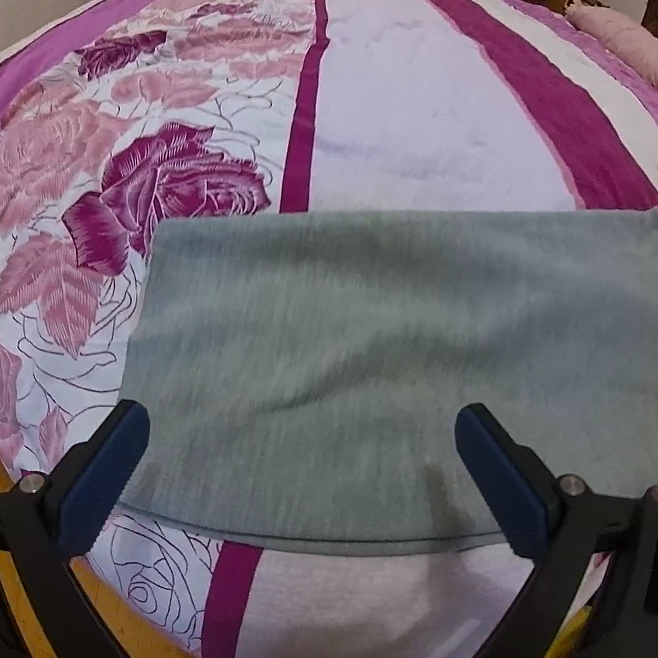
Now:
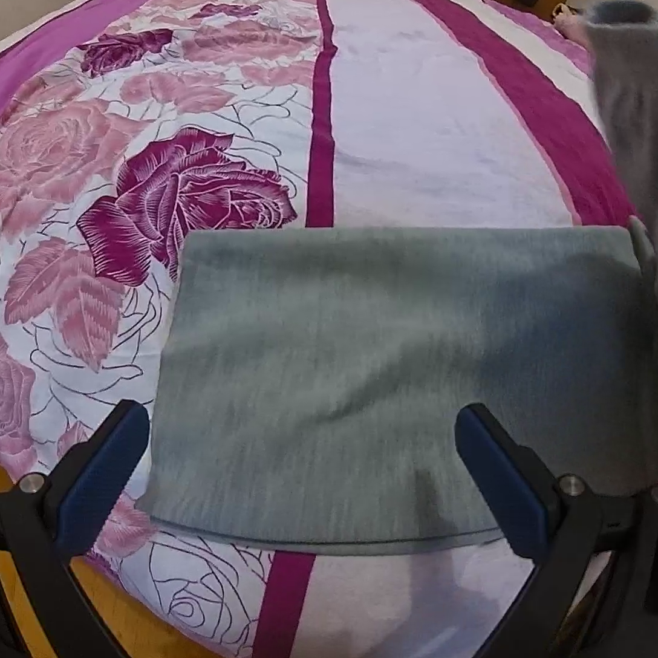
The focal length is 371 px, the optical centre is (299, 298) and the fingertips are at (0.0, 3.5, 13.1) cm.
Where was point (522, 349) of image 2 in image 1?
[514, 340]
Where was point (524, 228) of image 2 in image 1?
[518, 211]
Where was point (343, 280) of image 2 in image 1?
[315, 267]
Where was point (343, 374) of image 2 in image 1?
[305, 363]
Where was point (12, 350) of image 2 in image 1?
[2, 339]
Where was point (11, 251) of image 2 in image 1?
[3, 246]
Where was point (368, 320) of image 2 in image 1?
[339, 308]
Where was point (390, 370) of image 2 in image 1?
[357, 360]
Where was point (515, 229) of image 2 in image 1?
[508, 212]
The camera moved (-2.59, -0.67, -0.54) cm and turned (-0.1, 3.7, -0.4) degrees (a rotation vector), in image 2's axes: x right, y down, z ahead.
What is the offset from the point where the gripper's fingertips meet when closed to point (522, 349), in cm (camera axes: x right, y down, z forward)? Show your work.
In image 1: (514, 340)
Lens distortion: too large to triangulate
Depth: about 16.3 cm
Right of the camera: about 11.4 cm
Down from the camera: about 2.6 cm
From the fingertips = (right, down, depth) - fingertips = (11.4, 2.6, 16.3) - (0.0, 3.5, 13.1) = (11.4, -0.9, 3.2) cm
Between the fingers? no
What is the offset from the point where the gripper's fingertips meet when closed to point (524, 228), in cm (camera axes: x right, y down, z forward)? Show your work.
In image 1: (518, 211)
Lens distortion: too large to triangulate
Depth: about 20.5 cm
Right of the camera: about 14.6 cm
Down from the camera: about -4.5 cm
From the fingertips = (right, down, depth) - fingertips = (14.6, -4.5, 20.5) - (0.0, 3.5, 13.1) = (14.6, -8.0, 7.4) cm
Between the fingers? no
